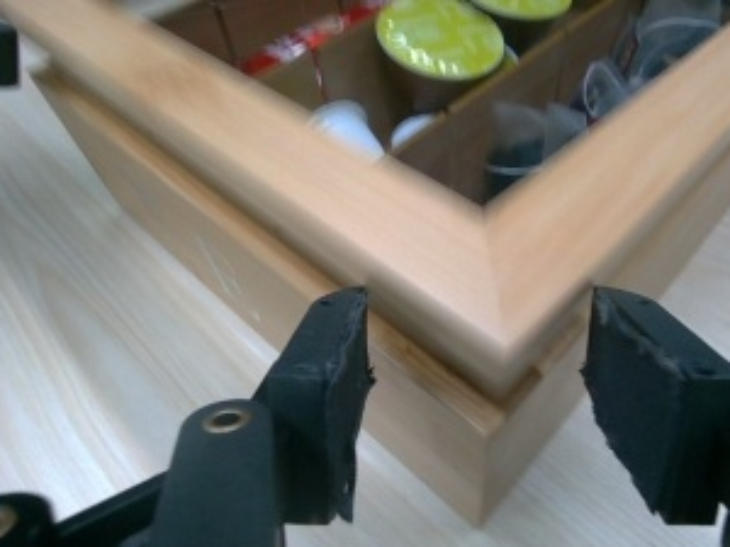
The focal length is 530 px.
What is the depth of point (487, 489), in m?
0.140
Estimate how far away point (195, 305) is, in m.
0.224
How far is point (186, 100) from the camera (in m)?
0.134
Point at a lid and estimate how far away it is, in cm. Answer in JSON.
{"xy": [441, 40], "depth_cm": 21.3}
